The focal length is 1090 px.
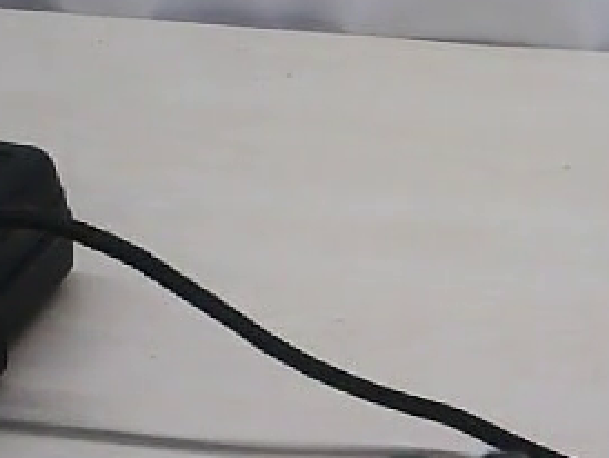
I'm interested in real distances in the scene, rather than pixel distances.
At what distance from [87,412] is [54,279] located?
70mm

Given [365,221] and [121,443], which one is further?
[365,221]

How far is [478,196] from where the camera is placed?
53.9 centimetres

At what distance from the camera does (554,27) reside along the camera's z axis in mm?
696

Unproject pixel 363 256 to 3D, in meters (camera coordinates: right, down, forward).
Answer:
(0.026, 0.013, 0.493)

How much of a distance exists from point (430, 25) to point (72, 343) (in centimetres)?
36.1

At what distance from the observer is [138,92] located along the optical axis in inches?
25.31

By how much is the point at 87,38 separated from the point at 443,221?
29.7cm

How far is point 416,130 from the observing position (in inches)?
23.73

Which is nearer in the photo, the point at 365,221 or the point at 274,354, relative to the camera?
the point at 274,354

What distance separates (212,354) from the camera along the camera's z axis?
1.434 ft

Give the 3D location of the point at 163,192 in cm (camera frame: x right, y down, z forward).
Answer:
(-6.8, -1.8, 54.6)

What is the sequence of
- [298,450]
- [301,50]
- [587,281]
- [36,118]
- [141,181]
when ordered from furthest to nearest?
[301,50] → [36,118] → [141,181] → [587,281] → [298,450]

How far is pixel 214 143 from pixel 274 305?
151 mm

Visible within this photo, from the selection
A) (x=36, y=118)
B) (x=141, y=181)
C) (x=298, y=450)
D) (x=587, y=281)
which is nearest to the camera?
(x=298, y=450)

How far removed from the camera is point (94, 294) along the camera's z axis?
0.472 meters

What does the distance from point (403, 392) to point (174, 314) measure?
10.6cm

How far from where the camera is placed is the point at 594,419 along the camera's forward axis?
1.305ft

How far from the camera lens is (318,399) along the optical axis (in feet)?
1.354

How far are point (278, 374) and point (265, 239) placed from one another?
0.323ft

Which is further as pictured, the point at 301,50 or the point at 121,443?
the point at 301,50

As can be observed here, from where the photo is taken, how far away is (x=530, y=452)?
0.380 metres

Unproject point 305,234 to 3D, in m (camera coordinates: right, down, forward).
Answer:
(0.001, 0.003, 0.511)
